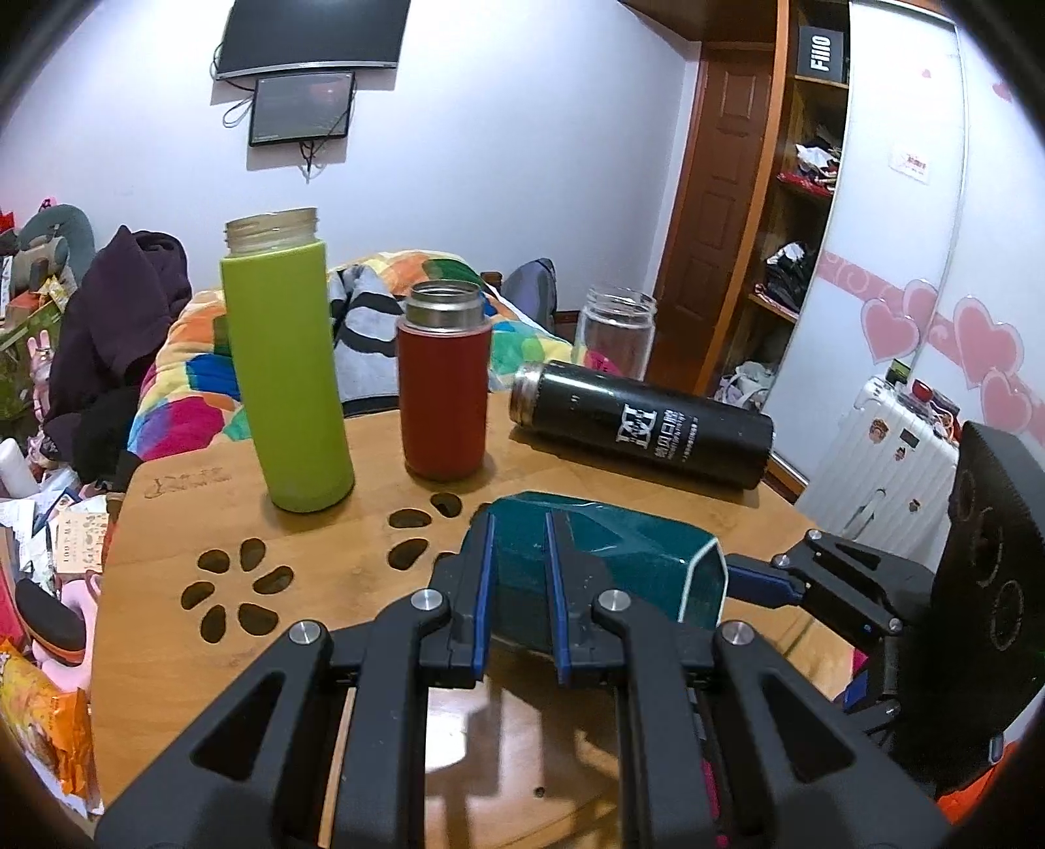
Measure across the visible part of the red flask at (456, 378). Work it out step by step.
Actual span ≈ 5.8 cm
Edges: (398, 378), (490, 378)
Apparent span = 490 - 398 = 92 px
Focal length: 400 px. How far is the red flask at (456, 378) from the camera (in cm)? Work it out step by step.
Distance = focal length * actual span / apparent span = 400 * 5.8 / 92 = 25.2 cm
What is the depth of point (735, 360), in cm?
158.1
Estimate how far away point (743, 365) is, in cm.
158.3
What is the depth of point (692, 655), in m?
0.066
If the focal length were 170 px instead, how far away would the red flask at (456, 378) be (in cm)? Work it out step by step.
Distance = focal length * actual span / apparent span = 170 * 5.8 / 92 = 10.7 cm
